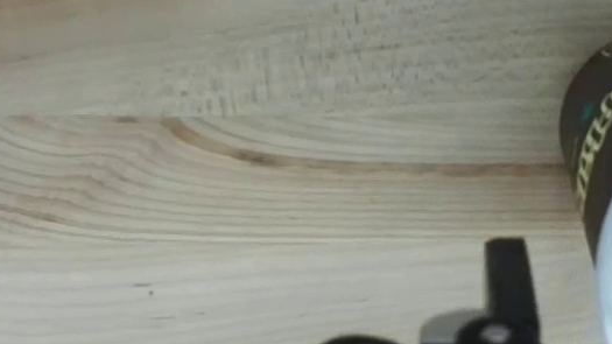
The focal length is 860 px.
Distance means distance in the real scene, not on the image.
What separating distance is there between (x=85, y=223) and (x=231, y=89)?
0.06m

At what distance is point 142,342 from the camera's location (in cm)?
29.8

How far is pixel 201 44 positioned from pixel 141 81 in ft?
0.07

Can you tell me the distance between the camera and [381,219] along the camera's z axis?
0.912 ft

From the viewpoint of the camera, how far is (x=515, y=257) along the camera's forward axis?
15.0cm

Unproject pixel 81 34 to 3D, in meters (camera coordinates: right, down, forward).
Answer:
(-0.062, -0.039, 0.265)

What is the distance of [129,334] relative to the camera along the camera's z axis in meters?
0.30

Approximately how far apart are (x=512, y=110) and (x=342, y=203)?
6.2 cm

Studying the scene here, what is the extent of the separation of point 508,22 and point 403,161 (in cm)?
5.4

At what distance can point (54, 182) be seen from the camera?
0.28 meters

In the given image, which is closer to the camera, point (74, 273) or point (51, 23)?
point (51, 23)

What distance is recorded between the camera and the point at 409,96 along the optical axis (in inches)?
10.38

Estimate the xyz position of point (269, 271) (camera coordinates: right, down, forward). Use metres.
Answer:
(-0.011, 0.033, 0.286)

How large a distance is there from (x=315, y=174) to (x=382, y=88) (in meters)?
0.04

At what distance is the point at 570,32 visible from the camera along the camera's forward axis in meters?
0.25

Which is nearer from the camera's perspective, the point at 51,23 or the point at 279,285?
the point at 51,23

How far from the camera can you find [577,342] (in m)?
0.29

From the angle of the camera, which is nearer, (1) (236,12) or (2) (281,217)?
(1) (236,12)

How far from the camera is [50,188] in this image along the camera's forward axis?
28.1 cm

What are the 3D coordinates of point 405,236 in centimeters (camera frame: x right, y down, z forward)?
(3.2, 2.1, 27.9)
